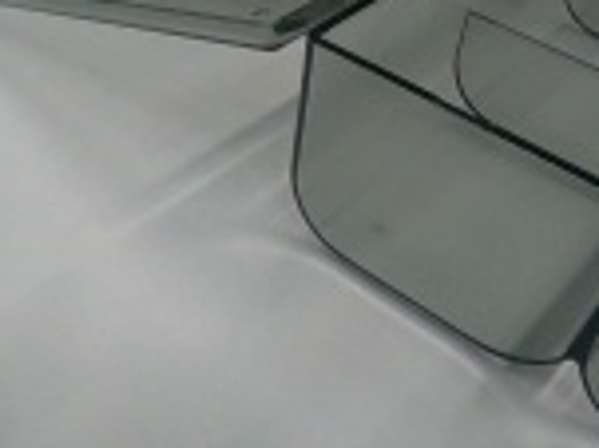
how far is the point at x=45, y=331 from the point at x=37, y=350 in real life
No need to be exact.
4 mm
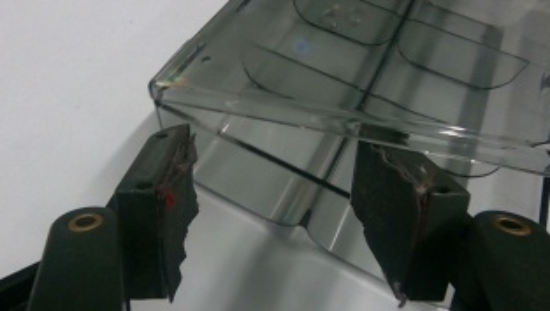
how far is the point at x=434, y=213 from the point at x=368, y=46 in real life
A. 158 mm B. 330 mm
A.
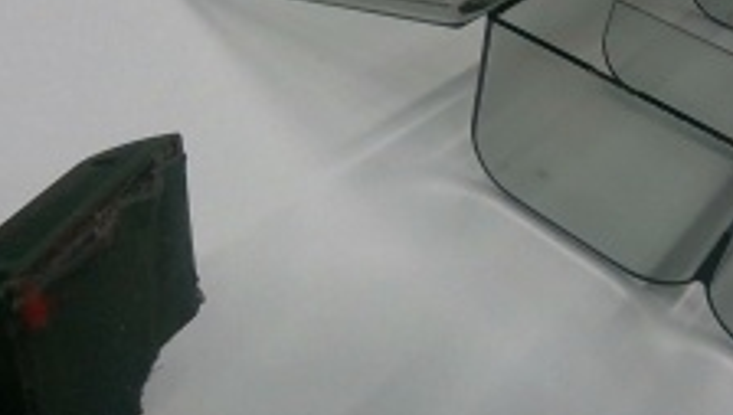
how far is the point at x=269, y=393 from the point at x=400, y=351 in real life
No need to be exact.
26 mm
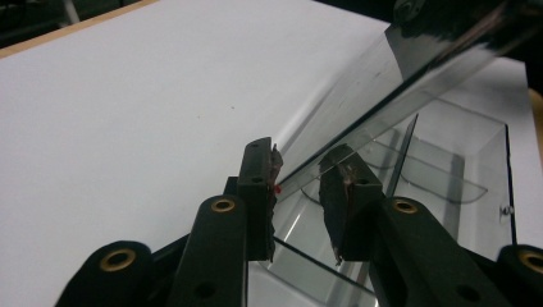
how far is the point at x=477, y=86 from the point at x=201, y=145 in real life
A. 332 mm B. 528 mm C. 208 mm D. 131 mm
A.
